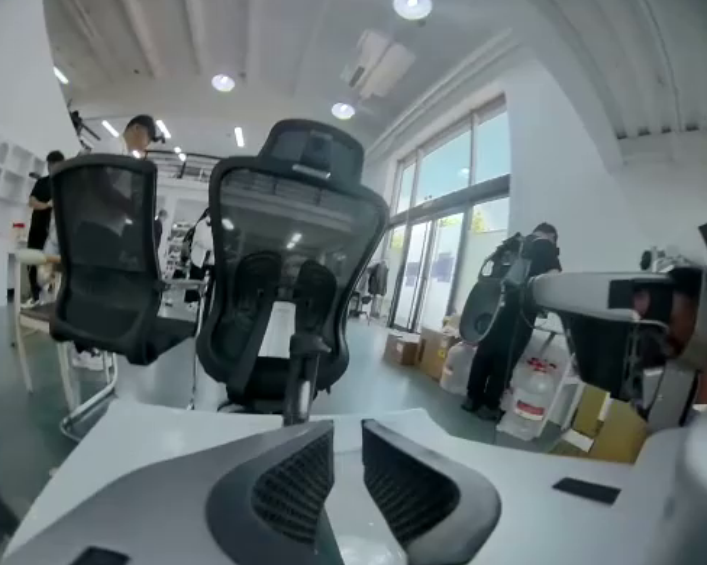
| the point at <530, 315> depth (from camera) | 111 cm |
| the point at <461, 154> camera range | 368 cm |
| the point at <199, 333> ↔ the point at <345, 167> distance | 66 cm |
